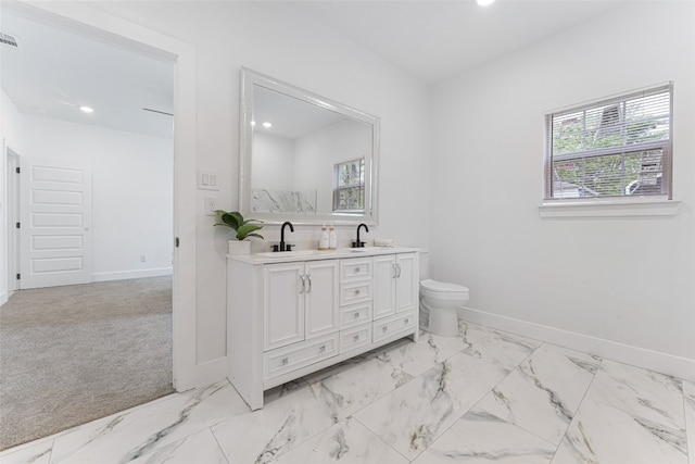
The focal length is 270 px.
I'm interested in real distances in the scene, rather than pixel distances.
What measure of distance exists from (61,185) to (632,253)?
7.20 meters

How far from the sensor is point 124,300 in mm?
3621

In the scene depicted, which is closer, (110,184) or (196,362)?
(196,362)

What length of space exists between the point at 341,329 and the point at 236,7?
233 cm

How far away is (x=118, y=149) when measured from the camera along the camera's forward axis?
16.1ft

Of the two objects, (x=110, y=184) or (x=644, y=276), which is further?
(x=110, y=184)

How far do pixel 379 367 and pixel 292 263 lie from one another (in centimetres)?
104

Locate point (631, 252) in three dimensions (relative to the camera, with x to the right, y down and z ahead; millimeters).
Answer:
(2187, 159, 2109)

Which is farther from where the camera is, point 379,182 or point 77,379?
point 379,182

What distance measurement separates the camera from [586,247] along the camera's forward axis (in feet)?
7.54

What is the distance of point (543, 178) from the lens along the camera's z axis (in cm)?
253

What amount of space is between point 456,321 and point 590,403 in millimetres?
1090

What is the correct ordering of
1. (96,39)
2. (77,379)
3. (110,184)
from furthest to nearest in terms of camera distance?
(110,184) → (77,379) → (96,39)

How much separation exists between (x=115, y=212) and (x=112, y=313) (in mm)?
2716

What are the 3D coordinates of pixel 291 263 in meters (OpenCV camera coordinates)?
(-0.33, 0.19, 1.64)

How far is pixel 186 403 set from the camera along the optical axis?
1.56m

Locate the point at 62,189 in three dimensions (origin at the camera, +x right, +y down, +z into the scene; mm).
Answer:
(-4574, -680, 4395)

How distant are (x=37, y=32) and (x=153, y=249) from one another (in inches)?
151

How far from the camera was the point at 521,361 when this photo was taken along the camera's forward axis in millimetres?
2104

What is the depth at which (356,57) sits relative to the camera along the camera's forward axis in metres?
2.61

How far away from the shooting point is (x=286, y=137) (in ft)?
7.03

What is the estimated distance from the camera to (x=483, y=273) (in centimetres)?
291

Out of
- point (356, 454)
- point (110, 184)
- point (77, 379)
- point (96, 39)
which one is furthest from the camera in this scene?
point (110, 184)
